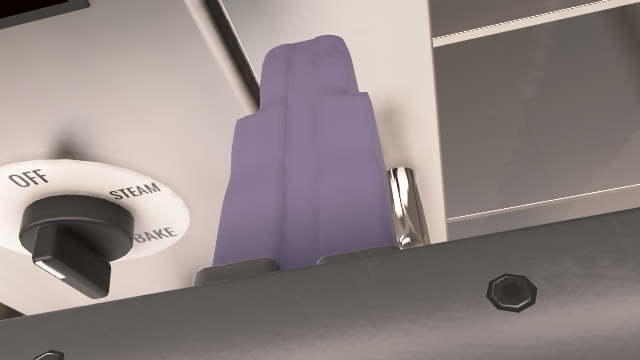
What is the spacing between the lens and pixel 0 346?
0.070 meters

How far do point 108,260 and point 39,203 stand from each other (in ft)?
0.149

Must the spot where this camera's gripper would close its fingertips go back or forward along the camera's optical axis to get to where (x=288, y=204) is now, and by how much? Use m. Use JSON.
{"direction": "back", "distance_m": 0.052}

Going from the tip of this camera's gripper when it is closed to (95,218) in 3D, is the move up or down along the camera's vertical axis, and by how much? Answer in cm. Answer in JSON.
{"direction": "down", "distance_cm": 4.2}

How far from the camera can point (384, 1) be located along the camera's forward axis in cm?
17.7

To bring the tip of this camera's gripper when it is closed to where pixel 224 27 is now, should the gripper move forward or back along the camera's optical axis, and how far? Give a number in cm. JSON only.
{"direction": "forward", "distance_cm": 4.6}

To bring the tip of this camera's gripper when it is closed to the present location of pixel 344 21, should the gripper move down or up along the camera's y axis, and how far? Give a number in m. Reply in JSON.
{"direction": "up", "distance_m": 0.022}

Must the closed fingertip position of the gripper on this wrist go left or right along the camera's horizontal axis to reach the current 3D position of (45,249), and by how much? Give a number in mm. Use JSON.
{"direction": "left", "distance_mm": 108}

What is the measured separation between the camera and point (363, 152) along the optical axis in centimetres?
10.4

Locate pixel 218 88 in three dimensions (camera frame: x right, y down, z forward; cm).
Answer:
(-3.5, -3.2, 21.0)

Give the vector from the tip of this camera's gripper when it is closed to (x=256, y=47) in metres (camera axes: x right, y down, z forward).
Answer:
(-0.018, -0.015, 0.037)

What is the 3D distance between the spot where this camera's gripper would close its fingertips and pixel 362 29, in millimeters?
43

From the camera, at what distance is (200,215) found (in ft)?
0.939

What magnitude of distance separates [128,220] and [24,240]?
44 mm

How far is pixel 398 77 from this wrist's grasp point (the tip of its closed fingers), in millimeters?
64

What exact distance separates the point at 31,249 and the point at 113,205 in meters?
0.043

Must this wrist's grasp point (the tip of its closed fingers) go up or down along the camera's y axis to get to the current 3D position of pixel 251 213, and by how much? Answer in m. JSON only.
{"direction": "down", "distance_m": 0.031}

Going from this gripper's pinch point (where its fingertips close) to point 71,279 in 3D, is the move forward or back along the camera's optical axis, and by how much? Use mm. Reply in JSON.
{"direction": "forward", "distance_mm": 107}

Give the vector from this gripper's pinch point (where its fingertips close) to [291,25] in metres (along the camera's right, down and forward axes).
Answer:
(-0.007, -0.020, 0.031)

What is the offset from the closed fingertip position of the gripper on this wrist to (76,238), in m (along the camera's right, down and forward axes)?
(-0.104, 0.051, 0.112)
